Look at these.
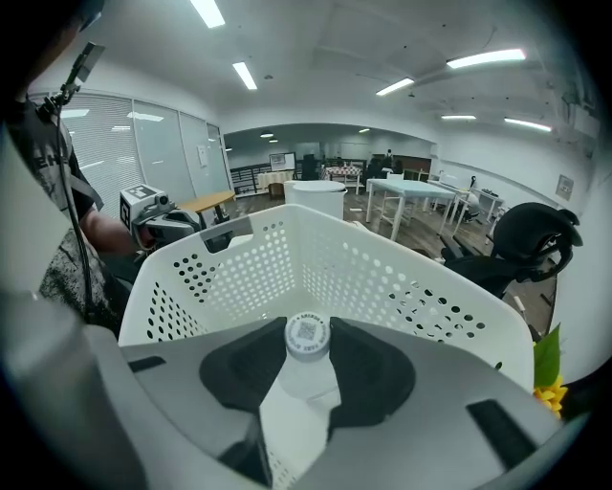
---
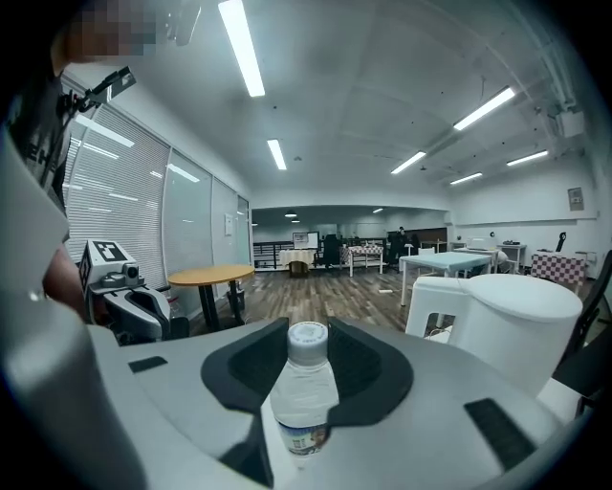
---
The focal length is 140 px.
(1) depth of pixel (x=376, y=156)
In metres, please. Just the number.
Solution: 3.8
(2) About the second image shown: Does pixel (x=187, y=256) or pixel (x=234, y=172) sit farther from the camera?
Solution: pixel (x=234, y=172)
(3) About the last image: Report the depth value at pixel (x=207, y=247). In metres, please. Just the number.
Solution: 2.4
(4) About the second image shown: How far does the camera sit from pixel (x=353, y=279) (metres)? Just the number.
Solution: 3.5
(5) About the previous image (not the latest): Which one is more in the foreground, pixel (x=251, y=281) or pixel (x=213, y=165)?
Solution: pixel (x=251, y=281)
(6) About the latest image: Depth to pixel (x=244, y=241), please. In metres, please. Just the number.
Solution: 4.1
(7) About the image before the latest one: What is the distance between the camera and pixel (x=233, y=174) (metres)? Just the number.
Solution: 4.8
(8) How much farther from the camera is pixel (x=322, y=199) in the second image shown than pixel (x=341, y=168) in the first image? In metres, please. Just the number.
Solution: 0.9
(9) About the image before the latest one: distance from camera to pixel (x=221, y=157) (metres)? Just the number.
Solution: 3.6
